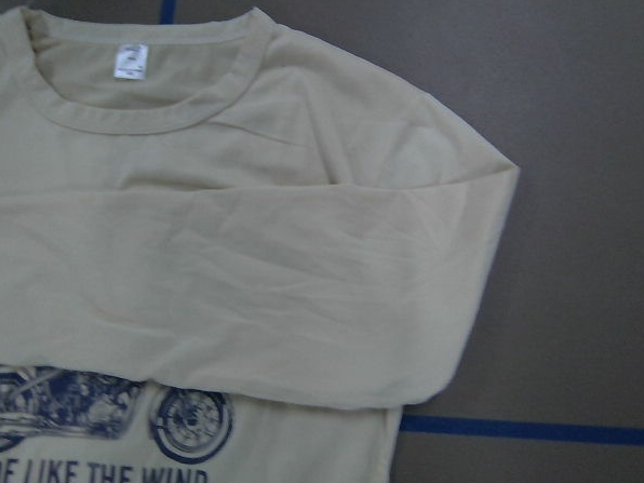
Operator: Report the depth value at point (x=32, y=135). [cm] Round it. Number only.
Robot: 34
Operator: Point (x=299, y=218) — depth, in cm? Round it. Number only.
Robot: 32
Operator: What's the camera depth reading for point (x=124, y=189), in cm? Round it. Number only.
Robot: 33
